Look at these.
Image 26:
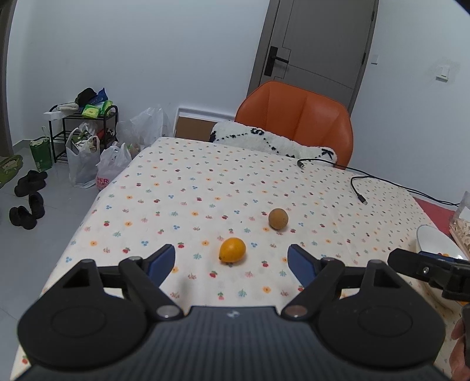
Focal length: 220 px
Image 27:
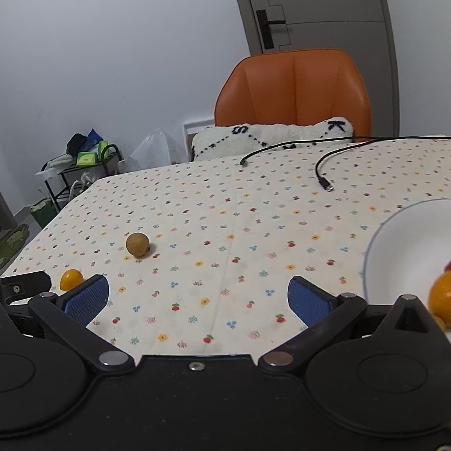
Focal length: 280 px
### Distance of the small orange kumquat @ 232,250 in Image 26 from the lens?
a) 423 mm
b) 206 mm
b) 206 mm

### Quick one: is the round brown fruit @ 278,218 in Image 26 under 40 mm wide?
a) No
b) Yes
b) Yes

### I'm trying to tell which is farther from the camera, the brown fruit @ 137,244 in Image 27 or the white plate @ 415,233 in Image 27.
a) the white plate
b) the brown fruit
b) the brown fruit

